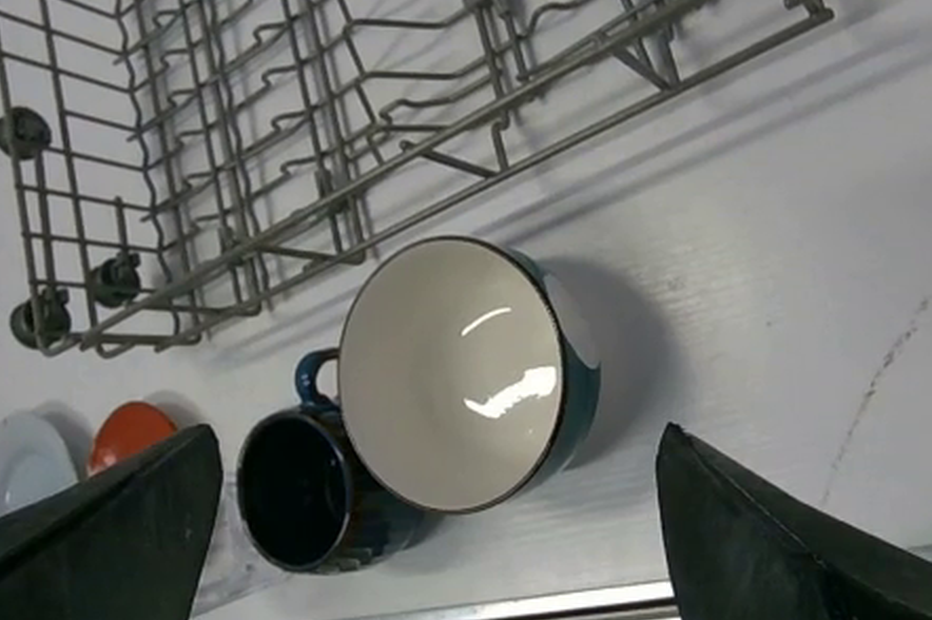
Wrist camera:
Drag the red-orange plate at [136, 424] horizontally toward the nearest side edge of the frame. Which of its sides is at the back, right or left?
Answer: Right
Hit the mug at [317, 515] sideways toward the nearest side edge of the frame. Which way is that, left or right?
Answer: Left
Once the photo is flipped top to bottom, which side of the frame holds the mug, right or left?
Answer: Left
